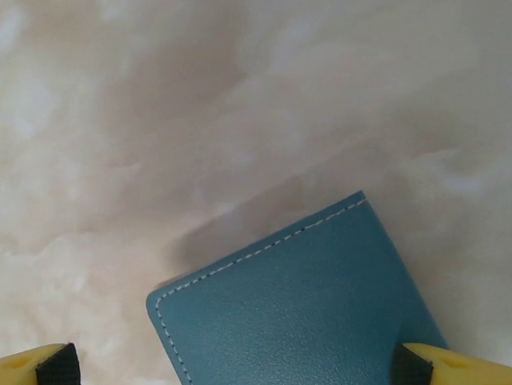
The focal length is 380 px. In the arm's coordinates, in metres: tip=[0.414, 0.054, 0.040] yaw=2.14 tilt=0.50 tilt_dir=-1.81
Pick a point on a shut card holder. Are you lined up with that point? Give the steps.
Shut card holder: at (291, 311)
Where the gripper would land: (251, 342)
Offset right in the image ≈ 0.010 m
Offset up in the image ≈ 0.009 m
Image right, in the arm's axes = (cos(yaw), sin(yaw)) = (cos(2.14), sin(2.14)) = (-0.539, 0.842)
Image up, in the arm's axes = (-sin(yaw), cos(yaw)) = (-0.842, -0.539)
Move = offset right × image right + offset up × image up = 0.010 × (-0.539, 0.842) + 0.009 × (-0.842, -0.539) = (-0.013, 0.004) m
New position = tip + move = (0.414, 0.054) + (-0.013, 0.004) = (0.401, 0.058) m
Distance to move = √((-0.013)² + 0.004²) = 0.014 m
Lined up (within 0.02 m)? 0.014 < 0.02, so yes
